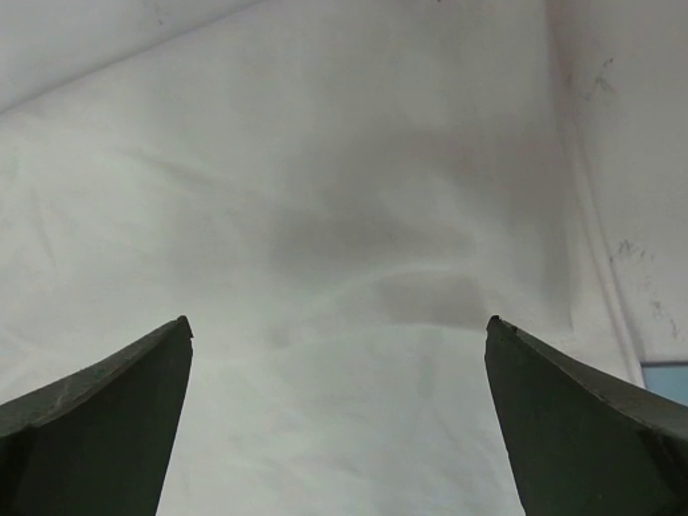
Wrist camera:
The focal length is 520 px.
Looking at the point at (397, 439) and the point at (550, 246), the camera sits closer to the point at (550, 246).
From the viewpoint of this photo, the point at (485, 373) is 197 mm away.
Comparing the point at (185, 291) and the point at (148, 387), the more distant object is the point at (185, 291).
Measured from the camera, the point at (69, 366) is 239 mm away.
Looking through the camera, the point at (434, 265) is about 188 mm away.
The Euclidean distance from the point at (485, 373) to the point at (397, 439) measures 48 mm.
